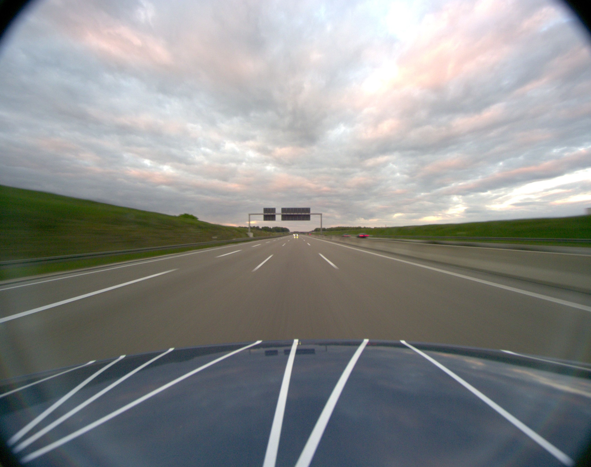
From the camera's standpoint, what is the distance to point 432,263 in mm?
9881

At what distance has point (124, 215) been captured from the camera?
23.0m

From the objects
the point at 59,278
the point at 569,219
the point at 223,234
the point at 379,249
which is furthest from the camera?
the point at 223,234

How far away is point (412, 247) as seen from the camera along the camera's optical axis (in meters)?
12.1

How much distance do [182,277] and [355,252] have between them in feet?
39.8

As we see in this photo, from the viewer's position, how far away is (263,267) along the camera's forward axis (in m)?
10.4

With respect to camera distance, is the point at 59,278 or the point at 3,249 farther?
the point at 3,249

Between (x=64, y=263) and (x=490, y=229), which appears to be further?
(x=490, y=229)

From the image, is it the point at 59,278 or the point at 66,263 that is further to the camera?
the point at 66,263

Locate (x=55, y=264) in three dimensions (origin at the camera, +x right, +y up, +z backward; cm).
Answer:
(-1133, -135, -974)

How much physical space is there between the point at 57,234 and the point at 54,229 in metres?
0.89

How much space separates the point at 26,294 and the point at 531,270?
49.4ft

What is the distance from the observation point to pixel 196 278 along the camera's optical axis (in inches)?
323

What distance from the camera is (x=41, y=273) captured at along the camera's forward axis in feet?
31.7

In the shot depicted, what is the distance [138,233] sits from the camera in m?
21.2

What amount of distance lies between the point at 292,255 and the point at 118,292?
10.7m

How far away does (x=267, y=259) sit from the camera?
526 inches

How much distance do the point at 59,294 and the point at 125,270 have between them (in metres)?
4.78

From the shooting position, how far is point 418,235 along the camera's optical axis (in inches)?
1934

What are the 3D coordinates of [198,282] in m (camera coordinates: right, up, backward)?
(-3.54, -1.68, -7.47)

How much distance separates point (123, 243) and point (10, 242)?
6523mm

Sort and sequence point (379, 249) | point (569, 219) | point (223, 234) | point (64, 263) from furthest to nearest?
point (223, 234) → point (569, 219) → point (379, 249) → point (64, 263)

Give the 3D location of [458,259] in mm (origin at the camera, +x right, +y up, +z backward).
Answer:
(6674, -967, -8540)
